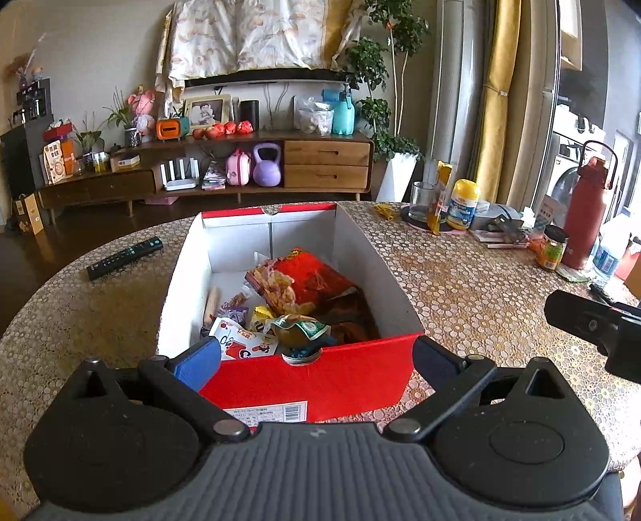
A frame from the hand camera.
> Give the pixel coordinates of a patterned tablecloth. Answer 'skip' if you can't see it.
(460, 289)
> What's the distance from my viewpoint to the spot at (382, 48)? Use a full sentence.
From the look of it, the spot at (382, 48) is 1.37 m from the camera.
